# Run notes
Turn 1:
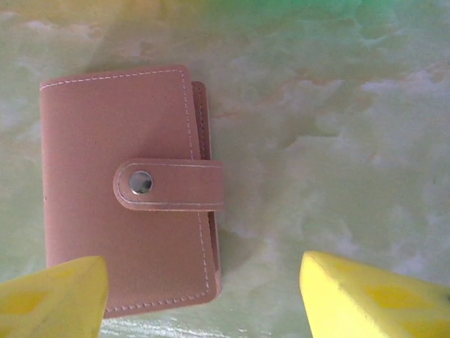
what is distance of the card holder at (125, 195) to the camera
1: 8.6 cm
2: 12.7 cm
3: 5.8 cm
2
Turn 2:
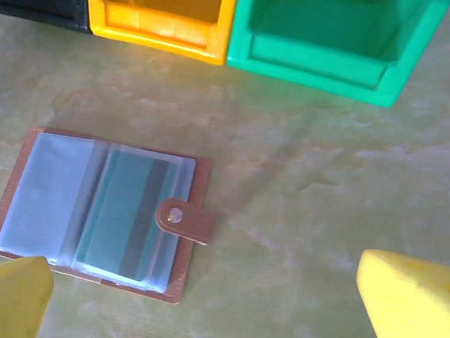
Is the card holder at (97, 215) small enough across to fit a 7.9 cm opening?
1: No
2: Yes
1
